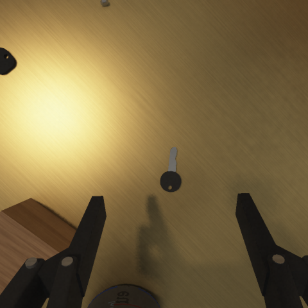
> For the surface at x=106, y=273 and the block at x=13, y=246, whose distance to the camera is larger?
When the surface at x=106, y=273 and the block at x=13, y=246 are compared by camera distance, the farther is the surface at x=106, y=273.
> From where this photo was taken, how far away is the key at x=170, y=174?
Along the camera's viewing axis, the key at x=170, y=174 is 260 mm out.
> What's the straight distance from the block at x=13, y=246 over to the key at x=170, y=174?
distance from the block at x=13, y=246 to the key at x=170, y=174 is roughly 137 mm
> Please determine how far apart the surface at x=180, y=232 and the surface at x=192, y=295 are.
Measured in 3D, the distance from the surface at x=180, y=232 to the surface at x=192, y=295 is 61 mm.
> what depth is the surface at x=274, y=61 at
From where the picture was taken, the surface at x=274, y=61 is about 267 mm away.
